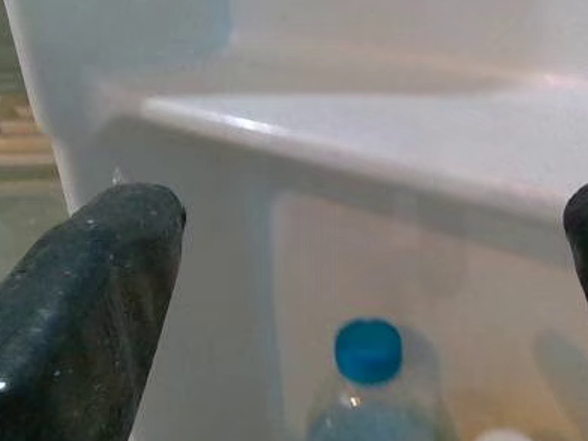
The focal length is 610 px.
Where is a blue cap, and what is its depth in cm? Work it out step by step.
Pixel: (369, 342)
Edge pixels: (335, 351), (401, 351)
Apparent size = 401 − 335 = 66 px
Physical size ≈ 2.8 cm
Depth = focal length × physical size ÷ apparent size = 610 × 2.8 ÷ 66 = 25.9 cm
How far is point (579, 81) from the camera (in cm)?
18.8
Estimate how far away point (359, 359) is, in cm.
26.0
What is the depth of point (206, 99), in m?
0.205
